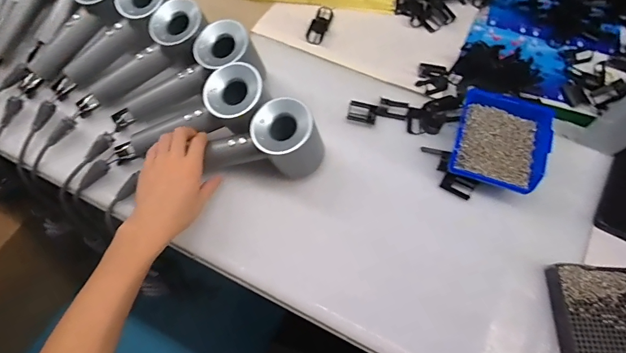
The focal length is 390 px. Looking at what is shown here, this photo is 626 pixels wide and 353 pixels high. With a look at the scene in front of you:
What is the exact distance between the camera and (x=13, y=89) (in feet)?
1.967

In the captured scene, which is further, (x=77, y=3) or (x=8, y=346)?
(x=8, y=346)

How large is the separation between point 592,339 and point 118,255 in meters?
0.549

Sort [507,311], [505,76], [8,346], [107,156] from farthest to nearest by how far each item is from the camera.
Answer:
1. [8,346]
2. [505,76]
3. [107,156]
4. [507,311]

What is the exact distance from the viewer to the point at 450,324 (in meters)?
0.502

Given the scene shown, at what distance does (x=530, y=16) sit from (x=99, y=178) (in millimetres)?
781

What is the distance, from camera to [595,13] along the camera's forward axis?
29.46 inches

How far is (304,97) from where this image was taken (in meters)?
0.597

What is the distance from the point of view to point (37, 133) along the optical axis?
57.3 cm

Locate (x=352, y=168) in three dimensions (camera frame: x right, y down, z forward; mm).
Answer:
(56, -10, 579)

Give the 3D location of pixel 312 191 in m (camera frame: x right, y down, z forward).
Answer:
(-0.002, 0.022, 0.562)

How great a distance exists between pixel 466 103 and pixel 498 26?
0.836 ft

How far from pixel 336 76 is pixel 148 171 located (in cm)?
32.4

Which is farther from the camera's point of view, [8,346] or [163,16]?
[8,346]

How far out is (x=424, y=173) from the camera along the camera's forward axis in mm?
575

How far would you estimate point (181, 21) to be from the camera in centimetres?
55.2

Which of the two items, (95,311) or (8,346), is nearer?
(95,311)

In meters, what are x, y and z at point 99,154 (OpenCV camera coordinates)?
(-0.314, -0.032, 0.555)

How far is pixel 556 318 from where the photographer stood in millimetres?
485

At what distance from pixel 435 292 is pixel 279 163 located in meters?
0.271

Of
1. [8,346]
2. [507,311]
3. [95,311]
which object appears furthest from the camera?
[8,346]

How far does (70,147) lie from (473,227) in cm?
60.7

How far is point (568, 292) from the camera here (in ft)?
1.607
